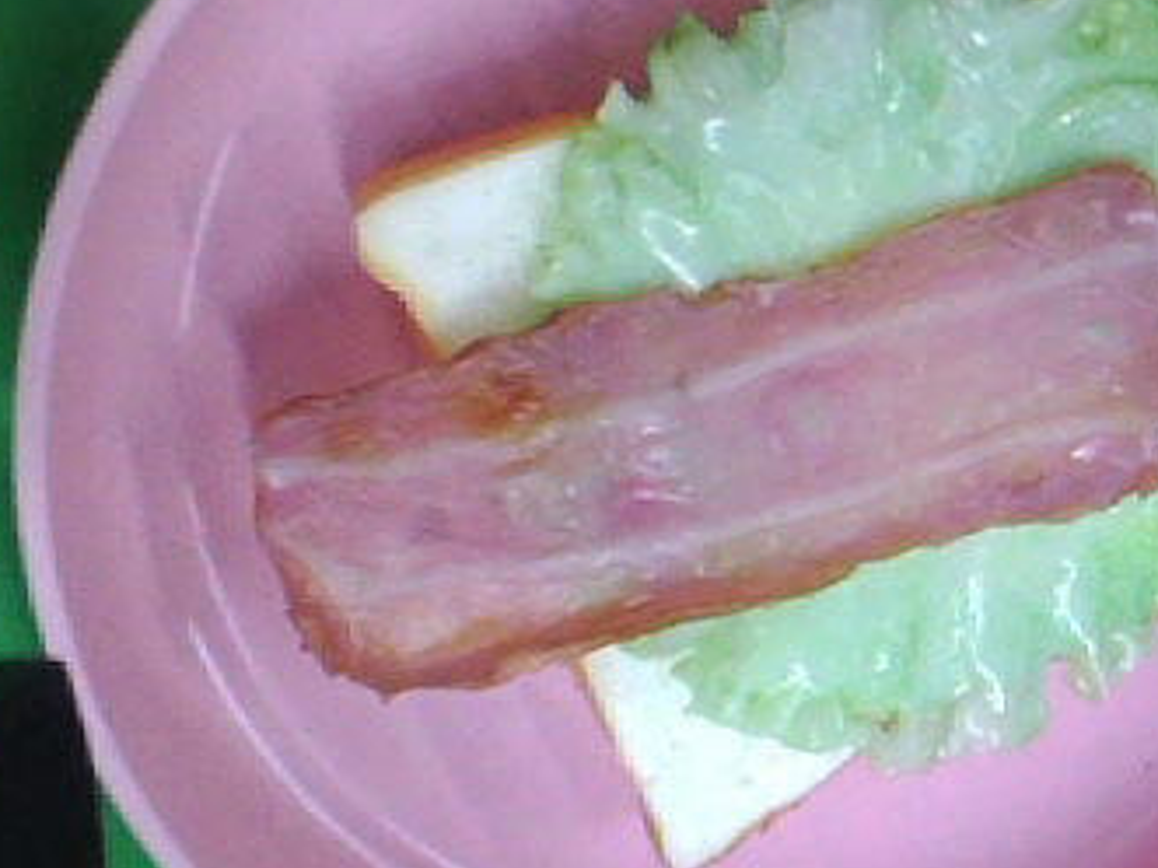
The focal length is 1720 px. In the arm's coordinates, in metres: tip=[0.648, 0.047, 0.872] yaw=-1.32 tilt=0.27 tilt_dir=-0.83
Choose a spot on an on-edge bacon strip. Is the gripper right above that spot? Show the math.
On-edge bacon strip: at (620, 470)
Going straight down, the gripper lands at: (569, 372)
Error right in the picture: about 0.006 m
Error up in the picture: about -0.013 m
Picture right, in the arm's axes = (cos(yaw), sin(yaw)) = (cos(-1.32), sin(-1.32)) = (0.248, -0.969)
Picture up, in the arm's axes = (-sin(yaw), cos(yaw)) = (0.969, 0.248)
Move = error right * picture right + error up * picture up = 0.006 * (0.248, -0.969) + (-0.013) * (0.969, 0.248) = (-0.011, -0.009) m
Target = tip + move = (0.648, 0.047) + (-0.011, -0.009) = (0.637, 0.038) m
Distance to move = sqrt((-0.011)^2 + (-0.009)^2) = 0.014 m
Lined up (within 0.02 m)? 0.014 < 0.02, so yes
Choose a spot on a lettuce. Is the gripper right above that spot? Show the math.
Lettuce: at (914, 75)
Going straight down, the gripper lands at: (569, 372)
Error right in the picture: about 0.046 m
Error up in the picture: about 0.037 m
Picture right, in the arm's axes = (cos(yaw), sin(yaw)) = (cos(-1.32), sin(-1.32)) = (0.248, -0.969)
Picture up, in the arm's axes = (-sin(yaw), cos(yaw)) = (0.969, 0.248)
Move = error right * picture right + error up * picture up = 0.046 * (0.248, -0.969) + 0.037 * (0.969, 0.248) = (0.047, -0.035) m
Target = tip + move = (0.648, 0.047) + (0.047, -0.035) = (0.695, 0.012) m
Distance to move = sqrt(0.047^2 + (-0.035)^2) = 0.059 m
Lined up (within 0.02 m)? 0.059 >= 0.02, so no
